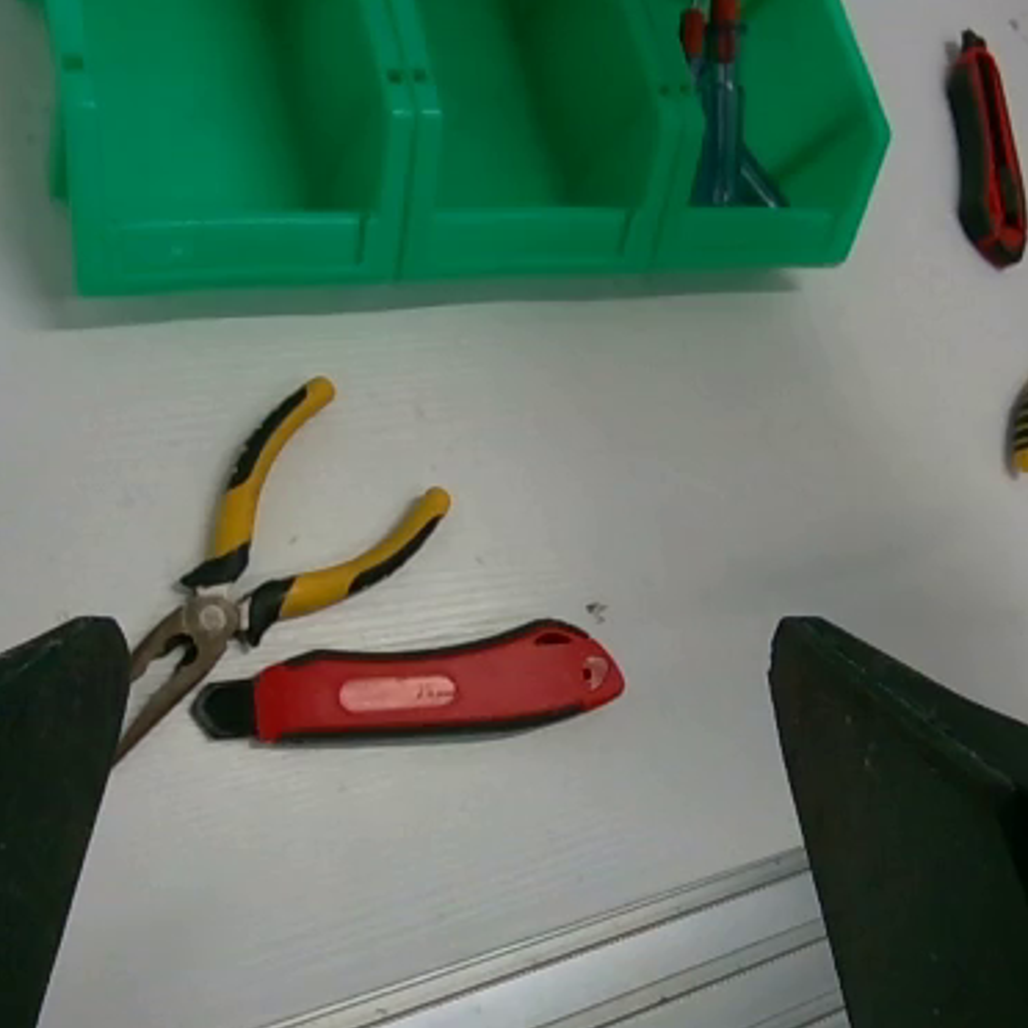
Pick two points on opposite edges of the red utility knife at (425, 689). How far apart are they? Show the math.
Real span: about 15.6 cm
Opposite edges: (201, 722), (614, 663)
Span in pixels = sqrt((614 - 201)^2 + (722 - 663)^2) = 417 px
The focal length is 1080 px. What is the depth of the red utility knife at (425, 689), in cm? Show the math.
Depth = focal length * real span / span in pixels = 1080 * 15.6 / 417 = 40.4 cm
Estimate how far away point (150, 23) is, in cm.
43.9
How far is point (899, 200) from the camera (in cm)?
60.2
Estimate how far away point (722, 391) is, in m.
0.508
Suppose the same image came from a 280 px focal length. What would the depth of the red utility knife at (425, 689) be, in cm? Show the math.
Depth = focal length * real span / span in pixels = 280 * 15.6 / 417 = 10.5 cm
